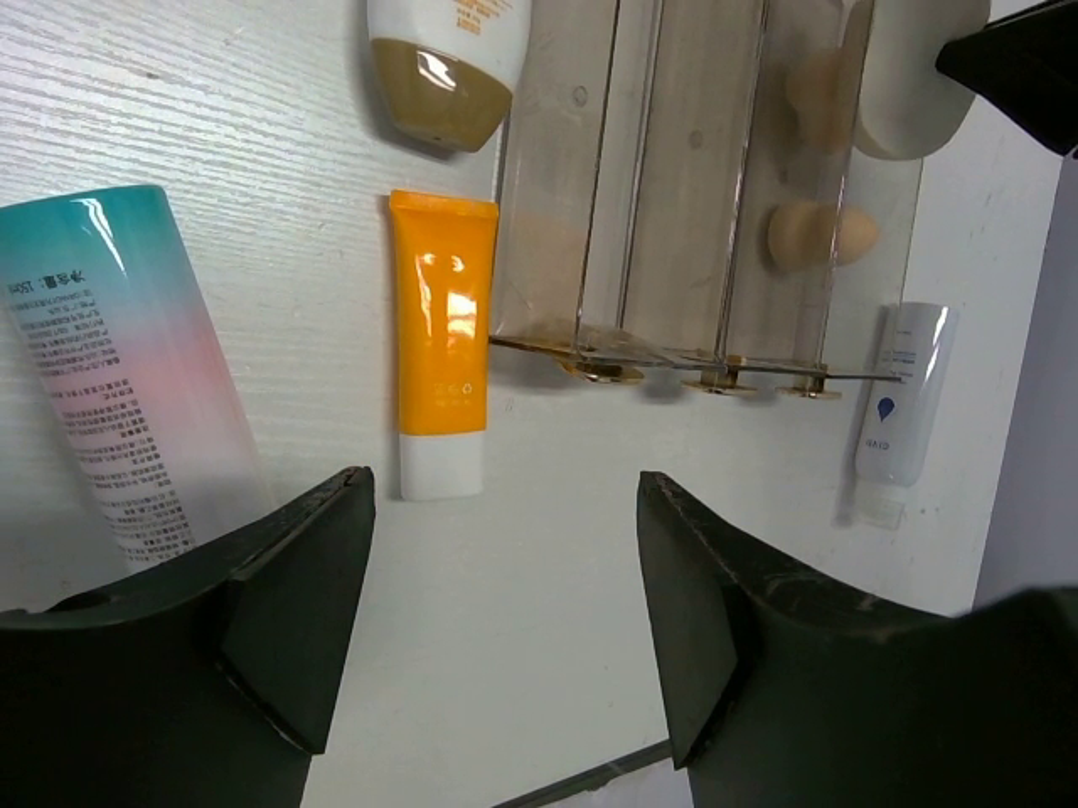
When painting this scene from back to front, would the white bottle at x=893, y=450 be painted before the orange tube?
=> yes
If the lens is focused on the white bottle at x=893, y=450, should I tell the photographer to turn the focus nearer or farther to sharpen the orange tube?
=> nearer
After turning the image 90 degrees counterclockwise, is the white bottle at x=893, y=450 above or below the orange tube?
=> above
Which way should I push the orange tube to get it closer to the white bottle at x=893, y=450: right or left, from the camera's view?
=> right
